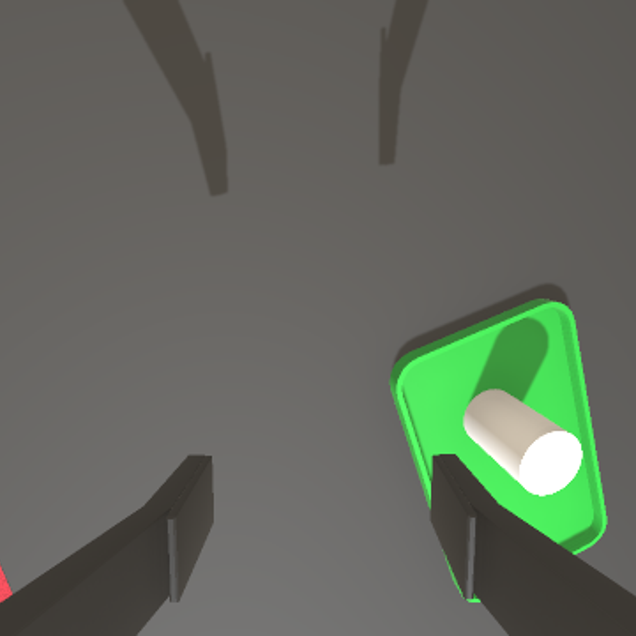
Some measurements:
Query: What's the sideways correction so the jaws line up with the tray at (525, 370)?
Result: Right by 14.1 cm
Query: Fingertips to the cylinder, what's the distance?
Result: 14.9 cm
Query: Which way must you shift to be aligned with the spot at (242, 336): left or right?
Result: Left
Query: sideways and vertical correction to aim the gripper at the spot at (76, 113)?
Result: Left by 11.8 cm, then up by 14.5 cm
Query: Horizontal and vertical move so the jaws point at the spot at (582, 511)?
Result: Right by 20.9 cm, then down by 12.3 cm
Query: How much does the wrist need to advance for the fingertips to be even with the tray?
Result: 15.2 cm
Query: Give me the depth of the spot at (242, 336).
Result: 24.0 cm
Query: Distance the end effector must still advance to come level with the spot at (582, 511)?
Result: 18.2 cm
